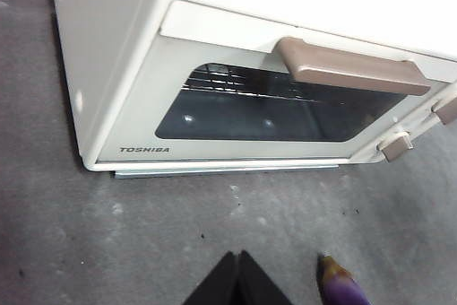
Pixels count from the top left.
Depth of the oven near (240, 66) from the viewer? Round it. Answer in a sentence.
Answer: It's about 11 inches away.
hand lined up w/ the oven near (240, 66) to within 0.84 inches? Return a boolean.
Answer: false
